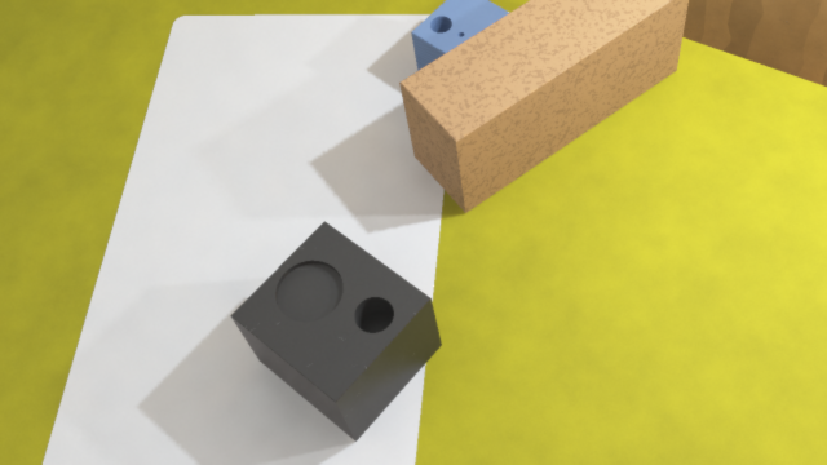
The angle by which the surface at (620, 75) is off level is 90°.
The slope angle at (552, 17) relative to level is 0°.
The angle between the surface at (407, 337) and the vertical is 0°.
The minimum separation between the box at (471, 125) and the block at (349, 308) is 0.09m.
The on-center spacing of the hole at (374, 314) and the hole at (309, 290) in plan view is 0.05m.
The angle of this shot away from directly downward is 31°.
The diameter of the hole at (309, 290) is 0.04m.
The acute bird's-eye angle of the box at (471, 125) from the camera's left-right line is 35°.
